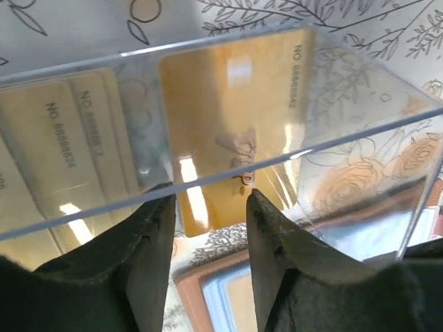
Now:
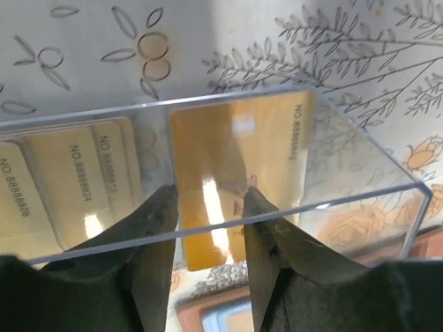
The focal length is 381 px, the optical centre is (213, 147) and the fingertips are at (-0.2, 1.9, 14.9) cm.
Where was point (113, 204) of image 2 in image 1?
[100, 171]
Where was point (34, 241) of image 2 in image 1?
[14, 215]
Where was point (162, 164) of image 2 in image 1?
[155, 120]
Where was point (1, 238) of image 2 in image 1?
out of view
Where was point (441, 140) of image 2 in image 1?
[440, 84]
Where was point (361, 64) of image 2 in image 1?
[364, 0]
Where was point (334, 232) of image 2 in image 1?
[333, 186]
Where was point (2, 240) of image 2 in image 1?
out of view
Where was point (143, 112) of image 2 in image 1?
[131, 60]
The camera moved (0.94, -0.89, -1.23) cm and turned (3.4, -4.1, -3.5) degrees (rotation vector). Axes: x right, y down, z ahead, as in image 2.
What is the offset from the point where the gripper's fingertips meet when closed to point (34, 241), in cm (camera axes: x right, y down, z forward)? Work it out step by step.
In image 1: (14, 215)
Lens distortion: small
Without the rotation = (14, 215) rotated by (-3.4, 4.1, 3.5) degrees = (41, 225)
Disparity in y = 225 - 241 = -16 px
Pixels from centre = 225 - 147 = 78 px
Depth = (focal length * move down - pixels from centre * move ahead) / disparity = (381 * (-0.89) - 78 * (-1.23)) / (-16) = (-339.09 - (-95.94)) / (-16) = -243.15 / (-16) = 15.2 cm
Right of the camera = (x - centre x) * depth / focal length = (34 - 213) * 15.2 / 381 = -7.1 cm
Down from the camera = (y - centre y) * depth / focal length = (241 - 147) * 15.2 / 381 = 3.8 cm
From the fingertips = (right, down, depth) - fingertips = (-7.1, 3.8, 15.2) - (-0.2, 1.9, 14.9) = (-6.9, 1.9, 0.3) cm
Would closing now pinch that exact spot? no
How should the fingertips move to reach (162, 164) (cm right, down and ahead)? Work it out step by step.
In image 1: (155, 120)
Lens distortion: small
Without the rotation = (155, 120) rotated by (-3.4, 4.1, 3.5) degrees = (184, 140)
Disparity in y = 140 - 164 = -24 px
Pixels from centre = 140 - 147 = -7 px
Depth = (focal length * move down - pixels from centre * move ahead) / disparity = (381 * (-0.89) - (-7) * (-1.23)) / (-24) = (-339.09 - 8.61) / (-24) = -347.7 / (-24) = 14.5 cm
Right of the camera = (x - centre x) * depth / focal length = (162 - 213) * 14.5 / 381 = -1.9 cm
Down from the camera = (y - centre y) * depth / focal length = (164 - 147) * 14.5 / 381 = 0.6 cm
From the fingertips = (right, down, depth) - fingertips = (-1.9, 0.6, 14.5) - (-0.2, 1.9, 14.9) = (-1.7, -1.3, -0.4) cm
Would closing now pinch that exact spot? maybe
